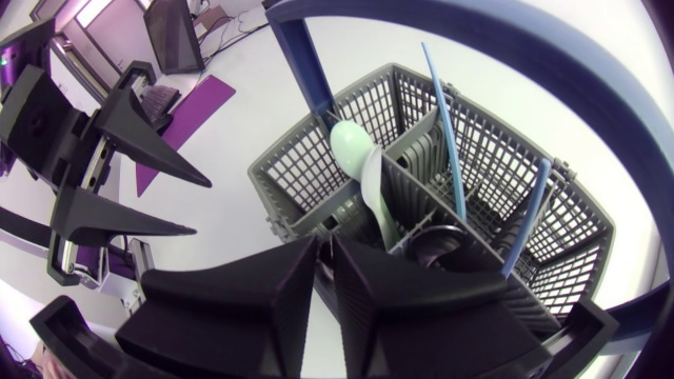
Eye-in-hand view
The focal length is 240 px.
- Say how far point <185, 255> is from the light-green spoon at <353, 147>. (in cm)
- around 31.5 cm
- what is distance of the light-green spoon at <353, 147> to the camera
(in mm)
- around 132 mm
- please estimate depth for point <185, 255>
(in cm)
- around 30.3 cm
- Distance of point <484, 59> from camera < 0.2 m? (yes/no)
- no
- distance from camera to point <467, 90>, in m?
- around 0.289 m
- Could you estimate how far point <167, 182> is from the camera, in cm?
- around 41.5 cm
